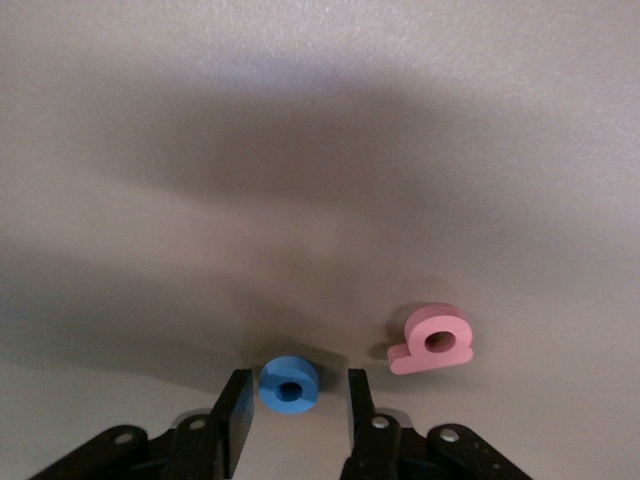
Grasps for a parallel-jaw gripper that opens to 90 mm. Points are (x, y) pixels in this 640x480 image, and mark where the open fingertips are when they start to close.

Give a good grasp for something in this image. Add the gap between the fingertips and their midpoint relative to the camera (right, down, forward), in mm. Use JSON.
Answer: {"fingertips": [[417, 286], [433, 379]], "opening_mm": 47, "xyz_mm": [41, 36, 152]}

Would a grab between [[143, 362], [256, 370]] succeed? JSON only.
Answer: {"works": false, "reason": "misses"}

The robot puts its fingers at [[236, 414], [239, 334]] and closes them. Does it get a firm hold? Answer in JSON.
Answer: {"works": false, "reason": "misses"}

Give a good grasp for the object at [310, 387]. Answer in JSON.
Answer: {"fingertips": [[234, 377], [343, 384]]}

